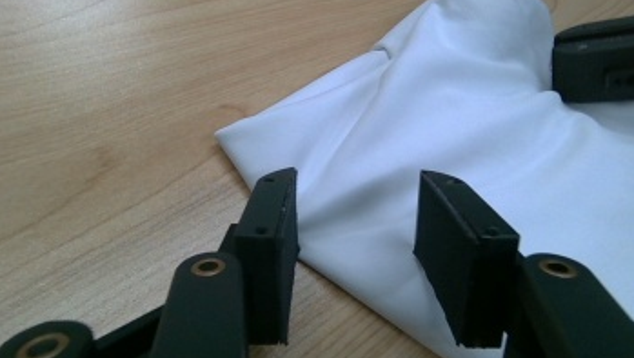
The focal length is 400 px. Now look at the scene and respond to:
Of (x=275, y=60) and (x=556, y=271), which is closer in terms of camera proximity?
(x=556, y=271)

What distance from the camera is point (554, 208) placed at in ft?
0.373

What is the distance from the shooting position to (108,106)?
11.7 centimetres

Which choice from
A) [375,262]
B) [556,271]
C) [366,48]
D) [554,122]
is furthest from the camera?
[366,48]

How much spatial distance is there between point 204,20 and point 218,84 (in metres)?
0.031

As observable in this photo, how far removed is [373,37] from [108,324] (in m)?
0.144

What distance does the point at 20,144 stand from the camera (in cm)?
10.4

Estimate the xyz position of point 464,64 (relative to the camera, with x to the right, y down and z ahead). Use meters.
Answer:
(0.050, -0.039, 0.134)

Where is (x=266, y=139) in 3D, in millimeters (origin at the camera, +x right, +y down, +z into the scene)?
(-13, -10, 104)

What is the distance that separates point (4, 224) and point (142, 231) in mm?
30

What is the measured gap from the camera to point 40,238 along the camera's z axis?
0.094 m

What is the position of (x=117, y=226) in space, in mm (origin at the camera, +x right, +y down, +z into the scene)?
(-51, 12, 100)

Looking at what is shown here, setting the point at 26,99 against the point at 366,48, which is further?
the point at 366,48

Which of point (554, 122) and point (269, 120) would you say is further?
point (554, 122)

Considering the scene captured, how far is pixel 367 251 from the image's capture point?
9.5 cm

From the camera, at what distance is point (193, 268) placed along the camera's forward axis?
67 millimetres

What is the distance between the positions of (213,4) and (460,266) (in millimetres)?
133

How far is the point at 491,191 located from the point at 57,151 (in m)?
0.120

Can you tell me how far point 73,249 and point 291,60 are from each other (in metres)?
0.095

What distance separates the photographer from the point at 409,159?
0.344 feet

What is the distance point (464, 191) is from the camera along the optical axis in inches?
3.24

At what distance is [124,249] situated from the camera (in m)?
0.098

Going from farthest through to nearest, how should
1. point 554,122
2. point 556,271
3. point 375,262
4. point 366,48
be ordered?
point 366,48 > point 554,122 > point 375,262 > point 556,271
